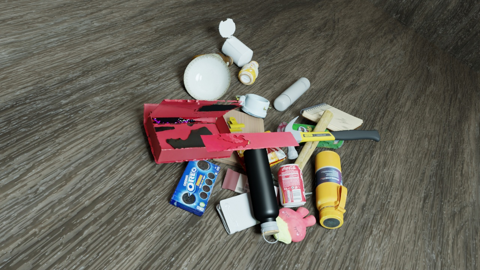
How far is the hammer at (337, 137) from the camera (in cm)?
102.7
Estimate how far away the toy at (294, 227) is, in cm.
86.2
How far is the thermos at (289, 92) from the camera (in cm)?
125.0
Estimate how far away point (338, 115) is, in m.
1.18
